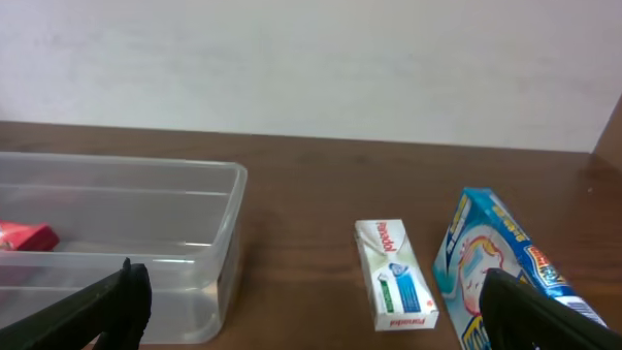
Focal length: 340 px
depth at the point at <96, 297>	73 mm.
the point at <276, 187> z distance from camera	468 mm.
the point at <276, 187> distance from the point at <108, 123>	372 mm.
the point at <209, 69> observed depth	563 mm.
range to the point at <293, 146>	585 mm.
